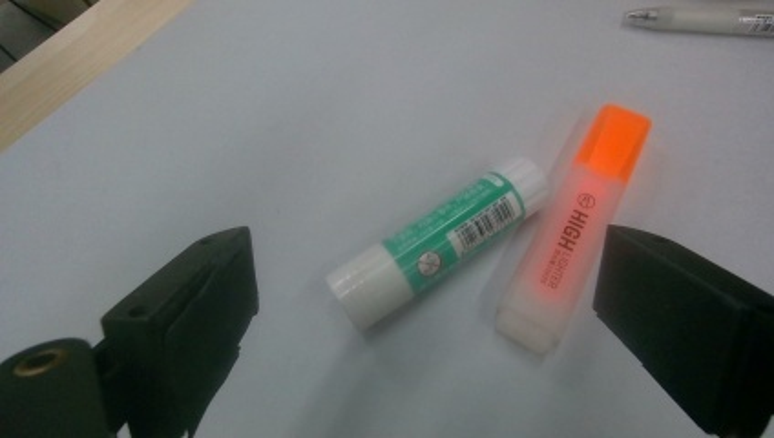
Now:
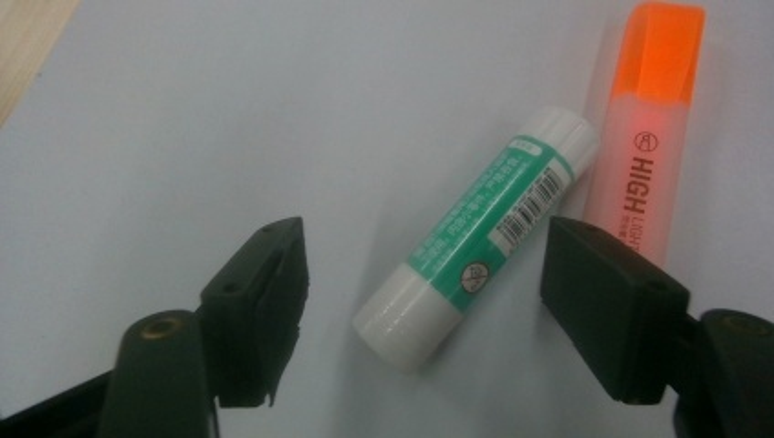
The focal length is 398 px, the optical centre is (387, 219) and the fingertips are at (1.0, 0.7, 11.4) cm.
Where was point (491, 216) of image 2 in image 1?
[454, 222]
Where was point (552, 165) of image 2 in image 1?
[508, 196]
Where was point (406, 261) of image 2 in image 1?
[379, 242]
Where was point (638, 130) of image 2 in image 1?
[582, 191]
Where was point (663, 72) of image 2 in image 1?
[610, 154]
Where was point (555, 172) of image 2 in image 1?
[510, 202]
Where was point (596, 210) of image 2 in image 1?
[536, 241]
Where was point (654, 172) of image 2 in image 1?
[587, 223]
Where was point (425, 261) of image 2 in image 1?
[394, 242]
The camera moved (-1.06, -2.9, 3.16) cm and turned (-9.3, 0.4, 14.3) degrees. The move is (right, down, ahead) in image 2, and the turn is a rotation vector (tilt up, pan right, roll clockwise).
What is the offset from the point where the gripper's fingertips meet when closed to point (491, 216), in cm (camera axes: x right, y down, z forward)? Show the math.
In image 1: (454, 222)
Lens distortion: small
Corrected for the turn = (454, 222) rotated by (9.3, -0.4, -14.3) degrees = (443, 141)
Shift in y = 141 - 216 = -75 px
Pixels from centre = 141 - 219 = -78 px
Depth = (focal length * move down - pixels from centre * move ahead) / shift = (398 * (-2.9) - (-78) * 3.16) / (-75) = (-1154.2 - (-246.48)) / (-75) = -907.72 / (-75) = 12.1 cm
Right of the camera = (x - centre x) * depth / focal length = (491 - 387) * 12.1 / 398 = 3.2 cm
Down from the camera = (y - centre y) * depth / focal length = (216 - 219) * 12.1 / 398 = -0.1 cm
Offset = (right, down, depth) - fingertips = (3.2, -0.1, 12.1) - (1.0, 0.7, 11.4) = (2.2, -0.8, 0.7) cm
Would closing now pinch that exact spot? maybe
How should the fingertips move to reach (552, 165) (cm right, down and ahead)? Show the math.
In image 1: (508, 196)
Lens distortion: small
Corrected for the turn = (508, 196) rotated by (9.3, -0.4, -14.3) degrees = (491, 101)
Shift in y = 101 - 165 = -64 px
Pixels from centre = 101 - 219 = -118 px
Depth = (focal length * move down - pixels from centre * move ahead) / shift = (398 * (-2.9) - (-118) * 3.16) / (-64) = (-1154.2 - (-372.88)) / (-64) = -781.32 / (-64) = 12.2 cm
Right of the camera = (x - centre x) * depth / focal length = (552 - 387) * 12.2 / 398 = 5.1 cm
Down from the camera = (y - centre y) * depth / focal length = (165 - 219) * 12.2 / 398 = -1.7 cm
Offset = (right, down, depth) - fingertips = (5.1, -1.7, 12.2) - (1.0, 0.7, 11.4) = (4.1, -2.4, 0.8) cm
Would closing now pinch that exact spot? no
